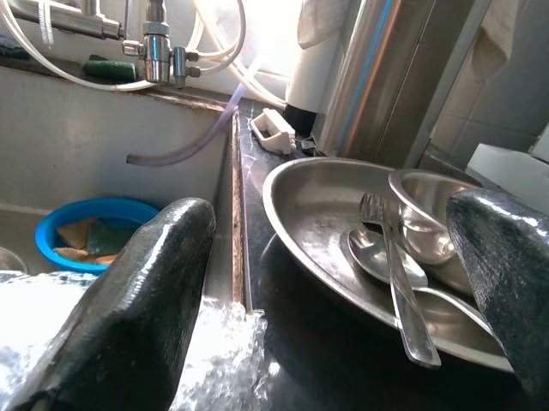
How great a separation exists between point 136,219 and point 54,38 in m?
0.261

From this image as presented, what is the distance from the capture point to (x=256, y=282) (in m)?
0.168

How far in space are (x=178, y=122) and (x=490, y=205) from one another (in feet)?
1.507

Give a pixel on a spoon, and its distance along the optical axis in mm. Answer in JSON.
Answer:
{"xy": [368, 257], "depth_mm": 195}

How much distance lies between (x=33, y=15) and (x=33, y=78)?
74mm

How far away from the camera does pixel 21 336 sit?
9.5cm

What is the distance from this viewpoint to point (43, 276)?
0.372 ft

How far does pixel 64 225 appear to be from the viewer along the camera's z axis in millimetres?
471

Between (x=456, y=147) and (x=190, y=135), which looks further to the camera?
(x=456, y=147)

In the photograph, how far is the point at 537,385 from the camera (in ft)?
0.215

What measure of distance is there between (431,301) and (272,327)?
84mm

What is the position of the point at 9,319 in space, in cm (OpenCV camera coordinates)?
(-7.6, 3.3, 9.9)

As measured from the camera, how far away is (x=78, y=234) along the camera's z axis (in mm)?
470

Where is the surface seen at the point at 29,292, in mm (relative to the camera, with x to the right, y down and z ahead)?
(-76, 27, 106)

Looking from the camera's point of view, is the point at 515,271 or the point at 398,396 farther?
the point at 398,396

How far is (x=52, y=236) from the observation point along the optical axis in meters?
0.447

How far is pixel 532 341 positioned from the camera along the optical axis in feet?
0.222

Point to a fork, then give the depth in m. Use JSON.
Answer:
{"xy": [398, 283], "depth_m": 0.146}

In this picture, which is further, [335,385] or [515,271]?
[335,385]
